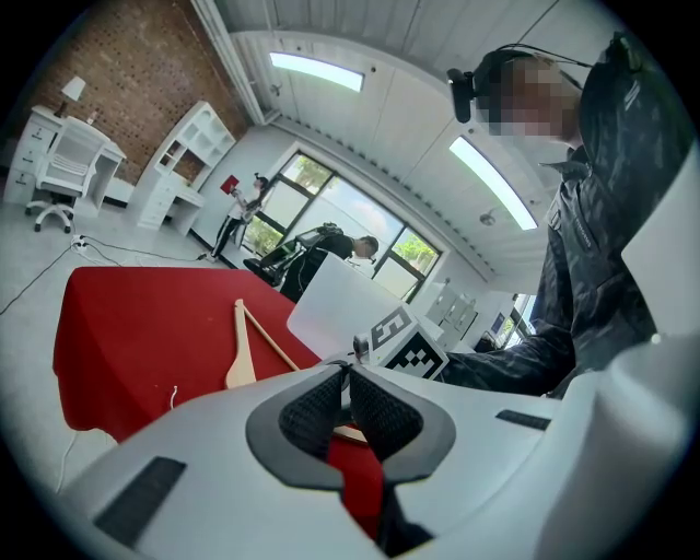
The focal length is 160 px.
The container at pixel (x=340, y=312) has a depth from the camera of 0.40 m.
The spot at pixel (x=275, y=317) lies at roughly 0.46 m from the camera.
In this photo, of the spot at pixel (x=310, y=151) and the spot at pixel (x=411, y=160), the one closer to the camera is the spot at pixel (x=411, y=160).
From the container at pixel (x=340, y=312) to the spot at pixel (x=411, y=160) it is 2.71 m.
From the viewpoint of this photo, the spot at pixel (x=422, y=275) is 3.31 m away.
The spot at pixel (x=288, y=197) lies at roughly 3.08 m from the camera.
